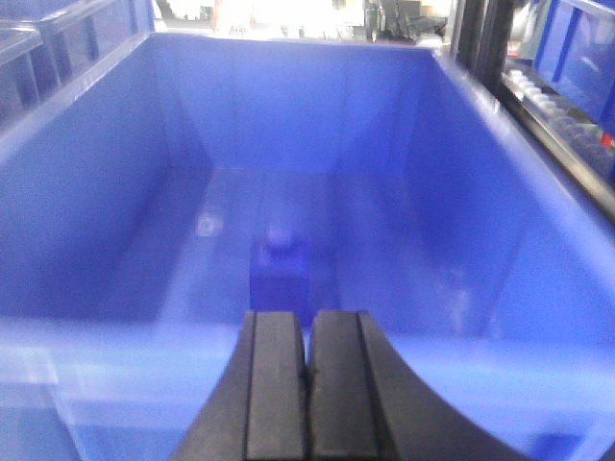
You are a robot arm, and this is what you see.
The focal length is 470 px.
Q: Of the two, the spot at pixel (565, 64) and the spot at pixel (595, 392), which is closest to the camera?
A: spot at pixel (595, 392)
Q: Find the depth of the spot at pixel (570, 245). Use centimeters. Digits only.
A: 25
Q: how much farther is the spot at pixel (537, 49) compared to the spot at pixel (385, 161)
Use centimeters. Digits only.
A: 36
